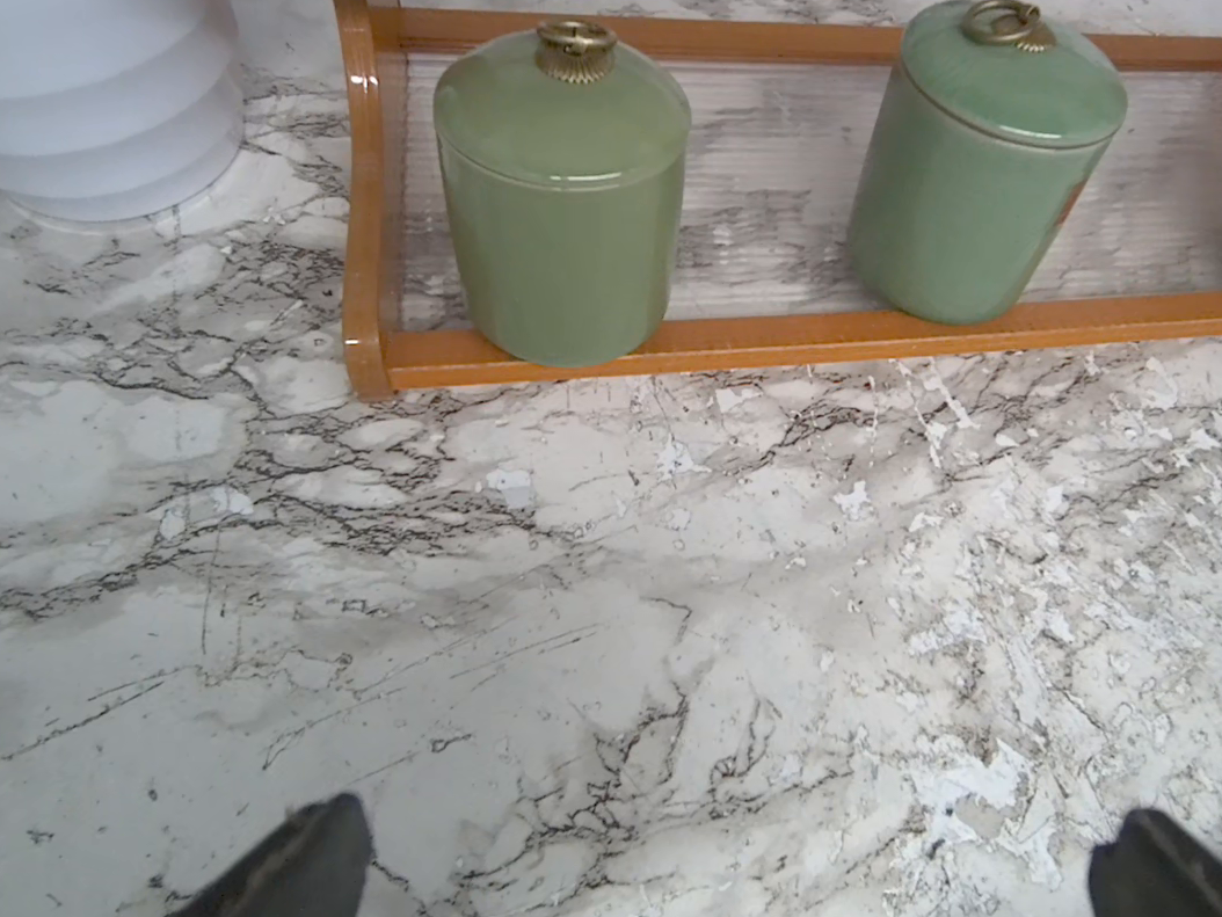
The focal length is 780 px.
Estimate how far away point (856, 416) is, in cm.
31.2
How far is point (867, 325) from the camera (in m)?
0.306
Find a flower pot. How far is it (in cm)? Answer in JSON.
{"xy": [44, 36], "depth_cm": 22.7}
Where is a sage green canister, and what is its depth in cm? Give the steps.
Location: (562, 117)
Endpoints: (448, 211), (682, 177)
Apparent size = √((682 - 448)² + (211 - 177)²) = 236 px
Actual size ≈ 6.9 cm
Depth = focal length · actual size / apparent size = 780 · 6.9 / 236 = 22.8 cm
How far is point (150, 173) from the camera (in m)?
0.285
